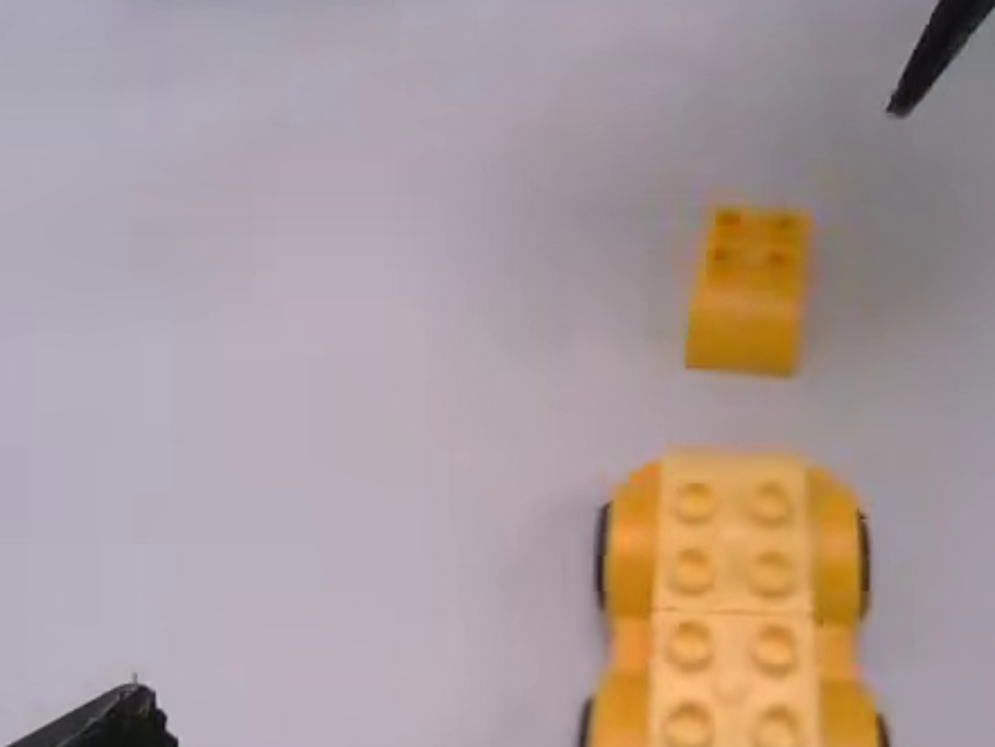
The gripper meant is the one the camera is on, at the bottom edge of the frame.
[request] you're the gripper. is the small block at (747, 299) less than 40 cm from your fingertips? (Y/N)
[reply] Y
